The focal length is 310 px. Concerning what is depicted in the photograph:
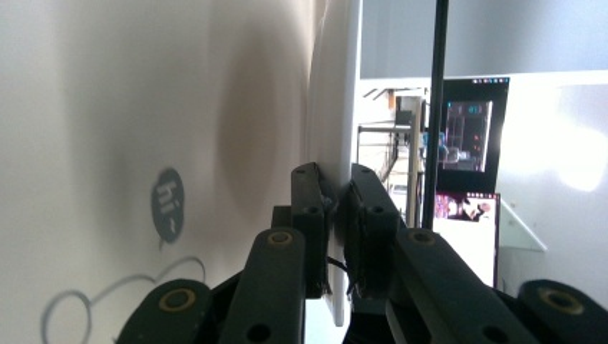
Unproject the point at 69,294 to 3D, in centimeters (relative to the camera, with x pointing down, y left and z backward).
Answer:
(3.7, 7.0, -9.3)

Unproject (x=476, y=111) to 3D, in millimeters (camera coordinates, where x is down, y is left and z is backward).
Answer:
(-411, -1177, -2104)

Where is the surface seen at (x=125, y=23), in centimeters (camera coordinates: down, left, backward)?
(-5.0, 6.0, -10.4)

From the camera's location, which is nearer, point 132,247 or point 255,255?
point 255,255

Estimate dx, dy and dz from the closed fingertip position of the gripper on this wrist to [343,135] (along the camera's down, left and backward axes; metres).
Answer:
(-0.018, -0.003, 0.017)

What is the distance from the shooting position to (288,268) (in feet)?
0.201

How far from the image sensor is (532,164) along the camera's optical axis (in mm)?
2885

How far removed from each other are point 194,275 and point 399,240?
107 millimetres

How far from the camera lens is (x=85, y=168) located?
3.73 inches

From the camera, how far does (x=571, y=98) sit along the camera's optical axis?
2.647 metres

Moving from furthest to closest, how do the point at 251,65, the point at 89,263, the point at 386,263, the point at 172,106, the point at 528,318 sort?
the point at 251,65 > the point at 172,106 > the point at 89,263 > the point at 386,263 > the point at 528,318

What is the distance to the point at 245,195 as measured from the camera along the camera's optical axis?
17.7 centimetres

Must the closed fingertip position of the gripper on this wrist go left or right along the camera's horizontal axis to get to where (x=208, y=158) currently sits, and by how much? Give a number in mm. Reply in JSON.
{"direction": "left", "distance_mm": 53}

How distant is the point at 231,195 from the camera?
6.49 inches

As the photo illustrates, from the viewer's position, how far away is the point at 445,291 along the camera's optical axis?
5.3cm

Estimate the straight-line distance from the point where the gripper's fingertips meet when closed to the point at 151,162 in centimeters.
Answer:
6.7

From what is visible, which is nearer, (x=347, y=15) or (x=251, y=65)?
(x=347, y=15)

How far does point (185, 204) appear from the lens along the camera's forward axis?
0.135 metres

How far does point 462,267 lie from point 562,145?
11.502ft

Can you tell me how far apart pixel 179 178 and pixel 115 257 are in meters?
0.038

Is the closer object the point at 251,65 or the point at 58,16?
the point at 58,16

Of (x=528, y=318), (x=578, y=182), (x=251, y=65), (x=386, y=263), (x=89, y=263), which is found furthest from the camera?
(x=578, y=182)

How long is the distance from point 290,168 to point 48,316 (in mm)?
160

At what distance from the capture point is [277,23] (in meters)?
0.197

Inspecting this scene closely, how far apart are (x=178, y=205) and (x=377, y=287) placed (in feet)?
0.294

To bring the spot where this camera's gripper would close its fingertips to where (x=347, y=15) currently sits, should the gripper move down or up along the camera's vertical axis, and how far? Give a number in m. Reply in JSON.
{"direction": "up", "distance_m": 0.051}

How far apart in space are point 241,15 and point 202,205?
10.0 centimetres
